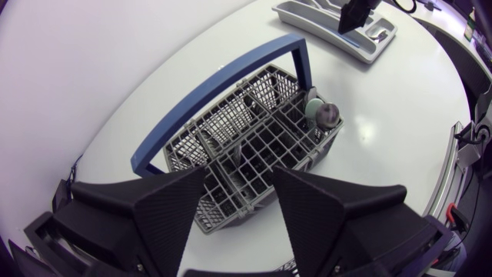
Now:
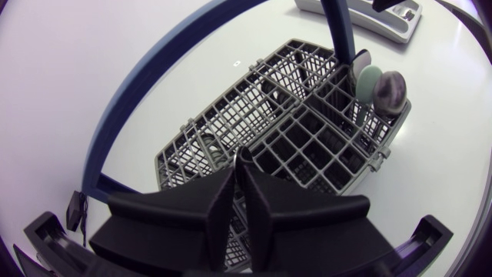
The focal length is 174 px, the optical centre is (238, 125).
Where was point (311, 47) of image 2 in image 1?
[283, 73]
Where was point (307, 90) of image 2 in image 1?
[275, 107]
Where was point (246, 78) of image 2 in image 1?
[233, 93]
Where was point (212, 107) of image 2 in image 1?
[209, 112]
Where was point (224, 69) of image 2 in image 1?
[210, 71]
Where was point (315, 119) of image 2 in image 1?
[278, 126]
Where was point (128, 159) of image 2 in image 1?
[119, 147]
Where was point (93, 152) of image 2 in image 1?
[154, 146]
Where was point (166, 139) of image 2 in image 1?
hidden
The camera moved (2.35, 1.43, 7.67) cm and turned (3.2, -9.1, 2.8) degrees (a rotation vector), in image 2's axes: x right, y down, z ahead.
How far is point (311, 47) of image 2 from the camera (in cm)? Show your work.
In image 1: (283, 73)
Lens distortion: too large to triangulate
Estimated depth ≈ 15.8 cm
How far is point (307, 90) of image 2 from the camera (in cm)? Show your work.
In image 1: (275, 107)
Lens distortion: too large to triangulate
Estimated depth ≈ 13.6 cm
